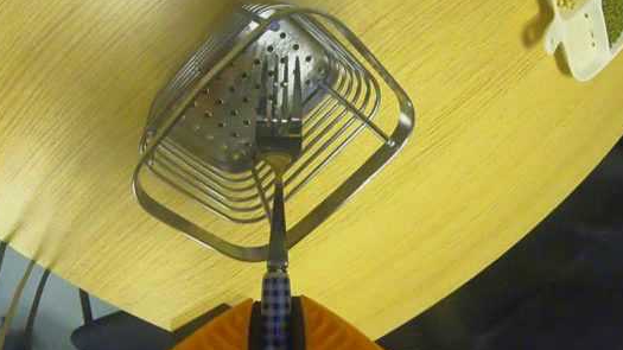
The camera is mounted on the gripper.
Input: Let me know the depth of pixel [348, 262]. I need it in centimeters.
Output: around 33.9 centimeters
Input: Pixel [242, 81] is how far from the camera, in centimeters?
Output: around 21.3 centimeters
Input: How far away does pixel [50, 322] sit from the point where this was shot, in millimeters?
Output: around 1147 millimeters
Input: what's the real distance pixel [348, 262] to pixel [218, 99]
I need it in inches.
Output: around 8.1 inches
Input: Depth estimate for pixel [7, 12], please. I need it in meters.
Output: around 0.149 meters
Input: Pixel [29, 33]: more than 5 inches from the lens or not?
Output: yes
